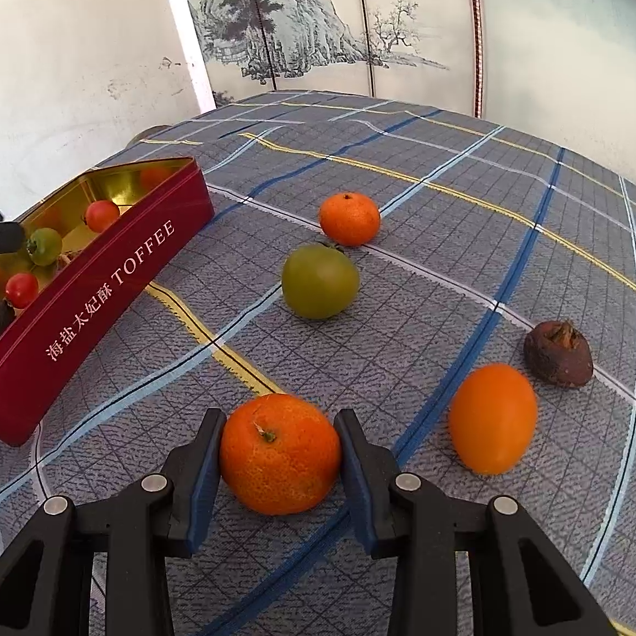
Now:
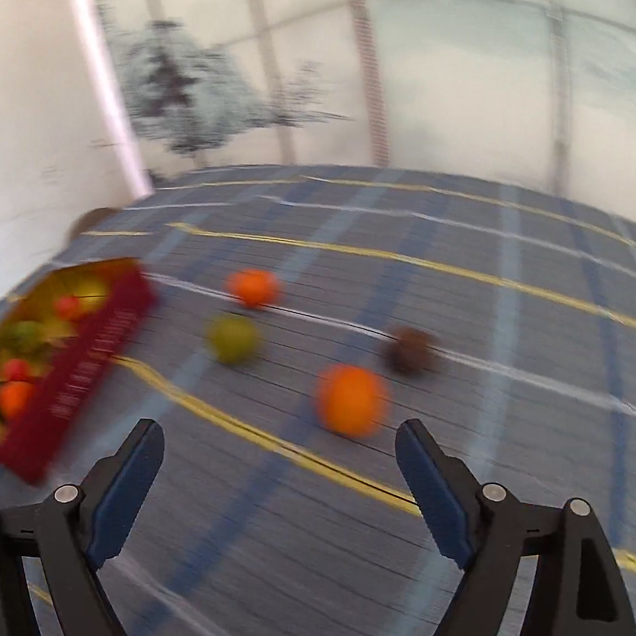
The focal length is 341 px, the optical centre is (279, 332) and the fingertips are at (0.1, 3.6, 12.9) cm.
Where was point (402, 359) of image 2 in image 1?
[550, 363]
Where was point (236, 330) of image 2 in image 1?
[329, 270]
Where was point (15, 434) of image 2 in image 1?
out of view
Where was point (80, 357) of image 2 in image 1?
[101, 278]
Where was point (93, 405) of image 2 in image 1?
[105, 347]
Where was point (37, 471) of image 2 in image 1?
[18, 433]
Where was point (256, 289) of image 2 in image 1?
[354, 218]
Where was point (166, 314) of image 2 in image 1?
[225, 236]
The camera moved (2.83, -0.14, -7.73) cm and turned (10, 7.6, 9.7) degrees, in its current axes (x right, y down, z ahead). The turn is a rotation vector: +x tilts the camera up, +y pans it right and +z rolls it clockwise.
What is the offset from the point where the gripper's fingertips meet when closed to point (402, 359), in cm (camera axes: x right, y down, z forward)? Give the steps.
In image 1: (550, 363)
Lens distortion: too large to triangulate
Depth: about 20.3 cm
Right of the camera: about 7.7 cm
Down from the camera: about 1.7 cm
From the fingertips = (right, down, depth) - fingertips = (7.7, 1.7, 20.3) - (0.1, 3.6, 12.9) = (7.6, -1.9, 7.4) cm
If I closed now, would that point be between the fingertips? no
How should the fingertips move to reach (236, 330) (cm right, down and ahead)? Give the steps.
In image 1: (329, 270)
Lens distortion: small
Corrected for the turn = (329, 270) rotated by (-10, -7.6, -9.7) degrees = (277, 327)
Shift in x = 277 - 236 = 41 px
Pixels from centre = 277 - 279 = -2 px
Depth = (focal length * move right - pixels from centre * move ahead) / shift = (341 * 2.83 - (-2) * (-7.73)) / 41 = (965.03 - 15.46) / 41 = 949.57 / 41 = 23.2 cm
Right of the camera = (x - centre x) * depth / focal length = (236 - 279) * 23.2 / 341 = -2.9 cm
Down from the camera = (y - centre y) * depth / focal length = (330 - 332) * 23.2 / 341 = -0.1 cm
From the fingertips = (right, down, depth) - fingertips = (-2.9, -0.1, 23.2) - (0.1, 3.6, 12.9) = (-3.0, -3.7, 10.3) cm
If I closed now, would that point be between the fingertips? no
